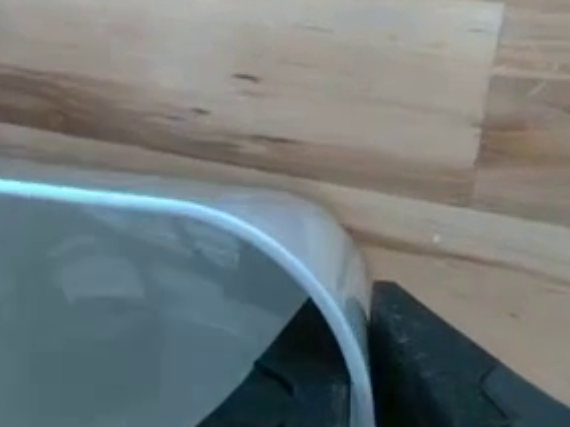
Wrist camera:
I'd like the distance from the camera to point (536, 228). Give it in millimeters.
approximately 137 mm
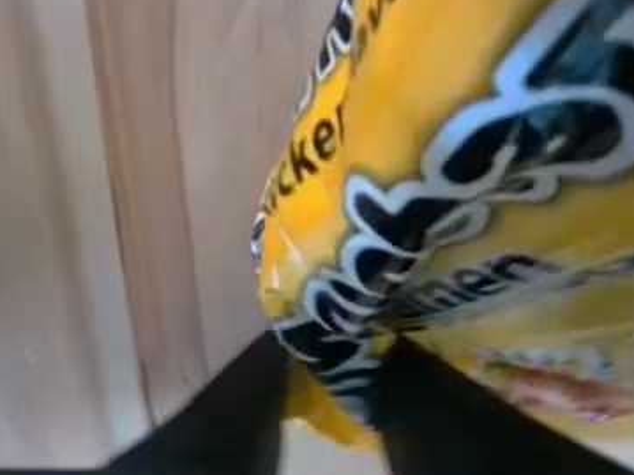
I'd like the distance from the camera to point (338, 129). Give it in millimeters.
approximately 71 mm
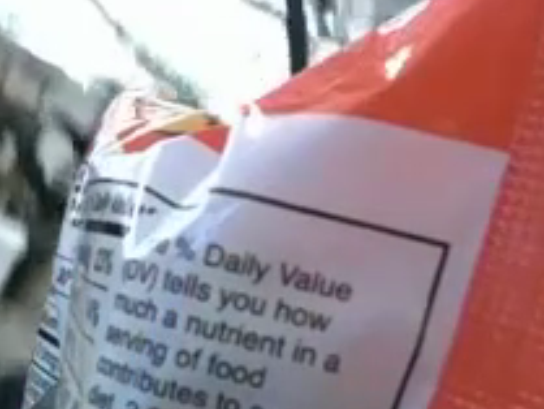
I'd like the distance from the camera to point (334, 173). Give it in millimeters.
approximately 62 mm
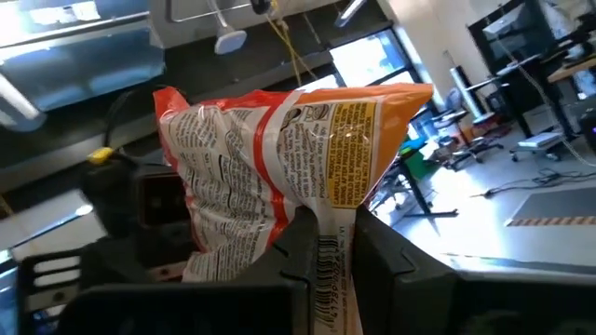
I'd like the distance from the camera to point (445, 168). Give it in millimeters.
approximately 4624 mm
